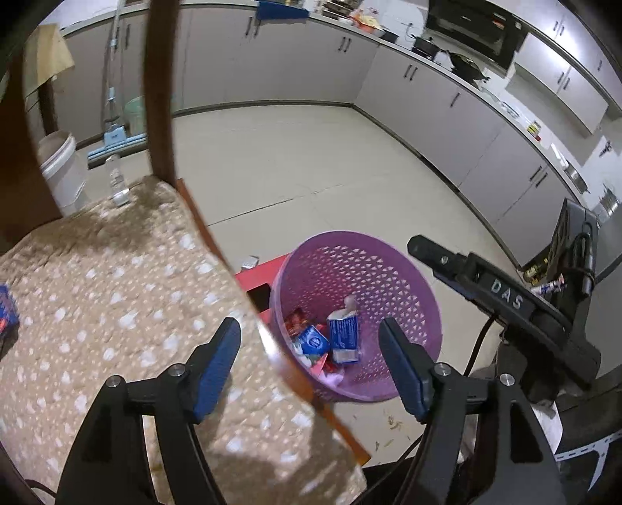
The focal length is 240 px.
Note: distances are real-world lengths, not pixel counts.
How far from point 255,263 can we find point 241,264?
0.041 metres

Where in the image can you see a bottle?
[117,181]

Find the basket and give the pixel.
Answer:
[356, 315]

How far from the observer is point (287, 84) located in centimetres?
133.5

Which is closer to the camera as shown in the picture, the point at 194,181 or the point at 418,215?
the point at 194,181

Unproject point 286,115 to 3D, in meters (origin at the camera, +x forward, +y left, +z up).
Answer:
(1.366, 0.153, 0.940)

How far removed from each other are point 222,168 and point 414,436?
3.897 ft

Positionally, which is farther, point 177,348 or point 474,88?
point 474,88

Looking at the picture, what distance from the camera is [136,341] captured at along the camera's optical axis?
0.122 meters

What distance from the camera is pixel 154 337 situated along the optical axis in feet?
0.419

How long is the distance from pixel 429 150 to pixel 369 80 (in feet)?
2.665

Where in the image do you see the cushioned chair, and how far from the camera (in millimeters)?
(117, 303), 132 millimeters

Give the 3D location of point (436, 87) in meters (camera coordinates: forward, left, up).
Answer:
(1.221, -0.923, 1.243)

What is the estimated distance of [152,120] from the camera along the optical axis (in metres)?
0.153

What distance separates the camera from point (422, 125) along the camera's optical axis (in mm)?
1483

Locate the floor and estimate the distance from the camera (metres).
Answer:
(311, 167), 1.076 metres

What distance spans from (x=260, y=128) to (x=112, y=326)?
1314 millimetres

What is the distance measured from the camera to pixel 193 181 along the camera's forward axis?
81.1cm

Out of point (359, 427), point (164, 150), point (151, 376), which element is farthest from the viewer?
point (359, 427)

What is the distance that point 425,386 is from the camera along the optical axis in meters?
0.064

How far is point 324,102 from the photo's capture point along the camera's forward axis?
1664mm
